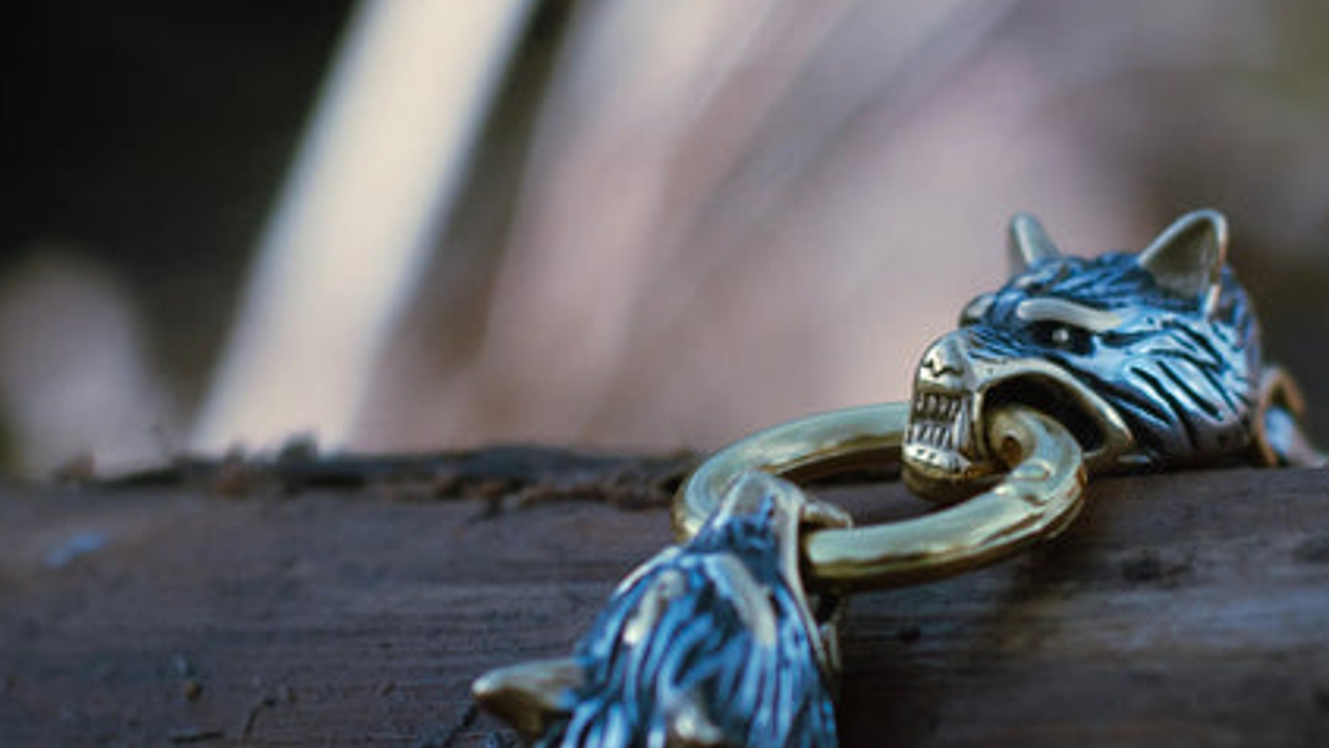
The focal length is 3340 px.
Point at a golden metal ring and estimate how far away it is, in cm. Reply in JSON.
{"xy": [928, 532], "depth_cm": 18.6}
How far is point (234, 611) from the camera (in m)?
0.213
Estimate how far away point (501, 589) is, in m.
0.207
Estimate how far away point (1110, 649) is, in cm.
18.3
